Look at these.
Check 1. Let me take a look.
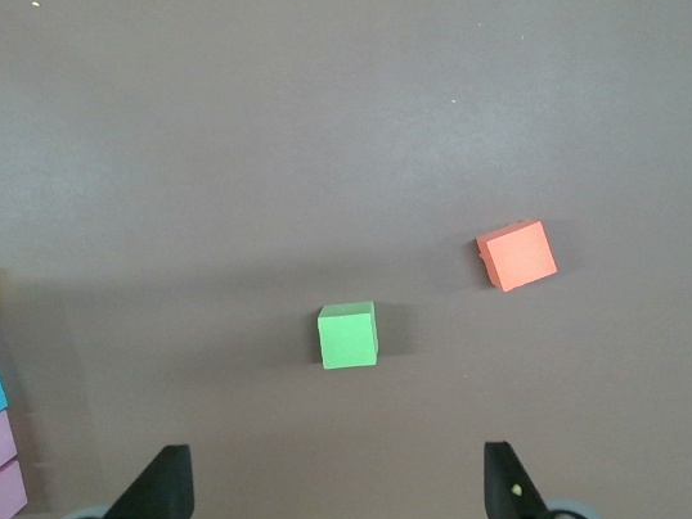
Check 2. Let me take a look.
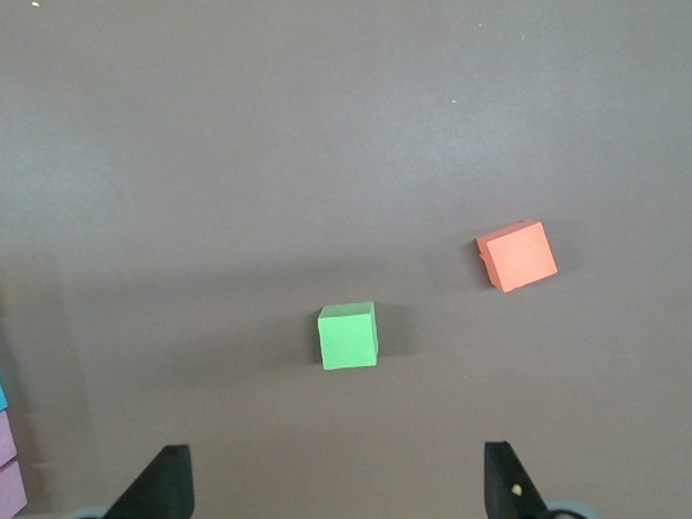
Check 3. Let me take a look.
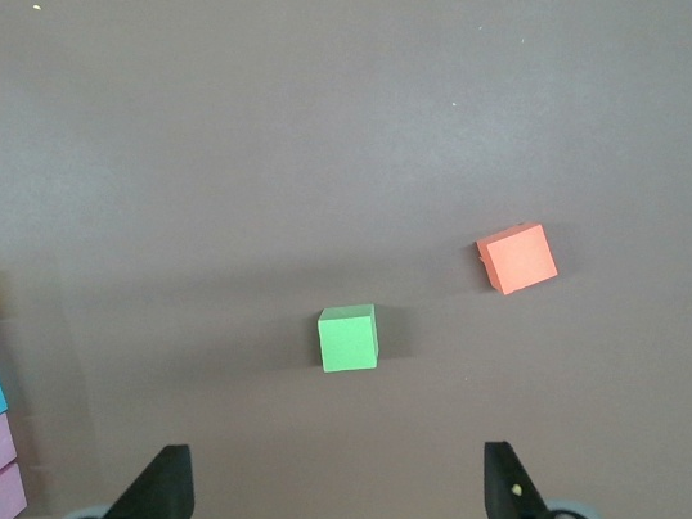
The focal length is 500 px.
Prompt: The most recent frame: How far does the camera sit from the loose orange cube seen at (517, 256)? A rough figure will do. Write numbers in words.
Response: fifty-two centimetres

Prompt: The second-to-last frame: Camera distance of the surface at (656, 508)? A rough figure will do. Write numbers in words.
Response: sixty-one centimetres

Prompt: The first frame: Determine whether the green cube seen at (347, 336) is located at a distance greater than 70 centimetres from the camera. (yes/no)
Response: no

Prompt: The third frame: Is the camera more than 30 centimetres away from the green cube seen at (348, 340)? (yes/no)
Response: yes

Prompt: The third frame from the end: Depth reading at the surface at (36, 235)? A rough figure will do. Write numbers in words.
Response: sixty-two centimetres

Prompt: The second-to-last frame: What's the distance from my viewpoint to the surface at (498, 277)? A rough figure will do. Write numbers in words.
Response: fifty-three centimetres

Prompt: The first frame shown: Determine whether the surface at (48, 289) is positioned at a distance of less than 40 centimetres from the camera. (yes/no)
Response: no

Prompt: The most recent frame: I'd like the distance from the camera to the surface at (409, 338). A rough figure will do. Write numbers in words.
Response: sixty centimetres

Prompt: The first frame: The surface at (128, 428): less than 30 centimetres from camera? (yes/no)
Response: no

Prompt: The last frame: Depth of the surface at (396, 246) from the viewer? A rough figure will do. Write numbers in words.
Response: fifty-nine centimetres

